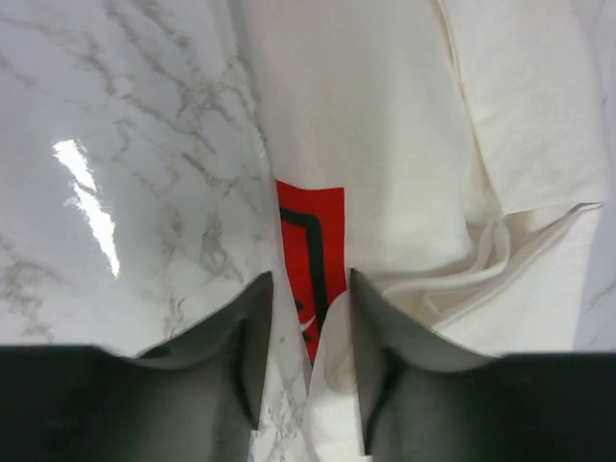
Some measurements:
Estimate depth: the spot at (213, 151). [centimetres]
14.5 cm.
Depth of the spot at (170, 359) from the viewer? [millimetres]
67 mm.
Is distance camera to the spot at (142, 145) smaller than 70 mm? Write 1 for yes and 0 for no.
0
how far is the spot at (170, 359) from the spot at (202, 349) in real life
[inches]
0.3 in.
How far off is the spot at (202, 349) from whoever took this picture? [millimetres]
75 mm.
